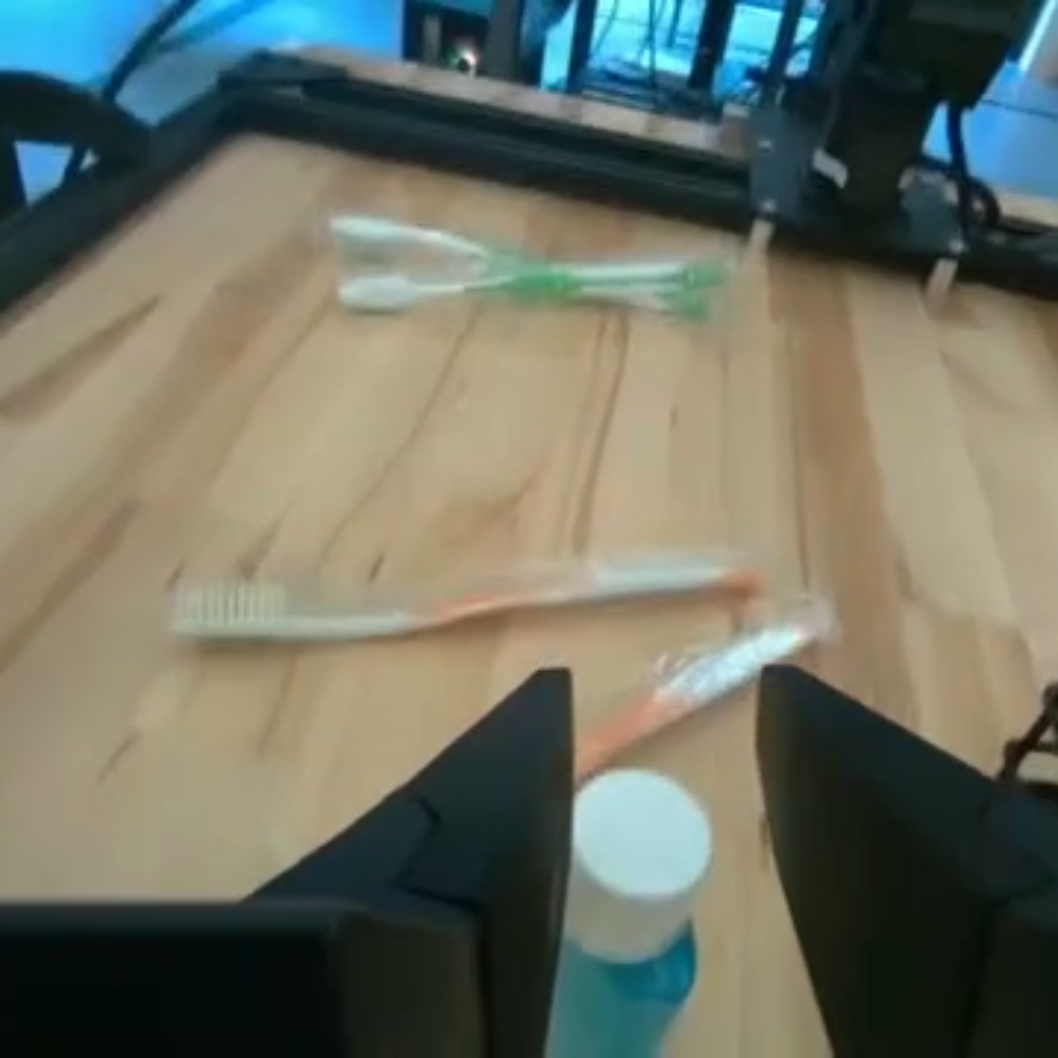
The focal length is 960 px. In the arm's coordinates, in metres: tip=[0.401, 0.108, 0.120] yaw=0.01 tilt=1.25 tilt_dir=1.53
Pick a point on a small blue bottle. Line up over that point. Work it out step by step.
Small blue bottle: pixel (636, 880)
Going straight down, the gripper lands at: (614, 914)
Offset right in the picture ≈ 0.003 m
Offset up in the picture ≈ 0.004 m
Picture right, in the arm's axes = (cos(yaw), sin(yaw)) = (cos(0.01), sin(0.01)) = (1.000, 0.010)
Picture up, in the arm's axes = (-sin(yaw), cos(yaw)) = (-0.010, 1.000)
Move = offset right × picture right + offset up × picture up = 0.003 × (1.000, 0.010) + 0.004 × (-0.010, 1.000) = (0.003, 0.004) m
Goal = tip + move = (0.401, 0.108) + (0.003, 0.004) = (0.404, 0.112) m
Distance to move = √(0.003² + 0.004²) = 0.005 m
Lined up before the move (within 0.02 m)? 0.005 < 0.02, so yes
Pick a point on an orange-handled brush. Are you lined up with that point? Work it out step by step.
Orange-handled brush: pixel (451, 603)
Going straight down, the gripper lands at: (614, 914)
Offset right in the picture ≈ -0.037 m
Offset up in the picture ≈ 0.144 m
Picture right, in the arm's axes = (cos(yaw), sin(yaw)) = (cos(0.01), sin(0.01)) = (1.000, 0.010)
Picture up, in the arm's axes = (-sin(yaw), cos(yaw)) = (-0.010, 1.000)
Move = offset right × picture right + offset up × picture up = -0.037 × (1.000, 0.010) + 0.144 × (-0.010, 1.000) = (-0.038, 0.144) m
Goal = tip + move = (0.401, 0.108) + (-0.038, 0.144) = (0.363, 0.252) m
Distance to move = √((-0.038)² + 0.144²) = 0.149 m
Lined up (within 0.02 m)? 0.149 ≥ 0.02, so no
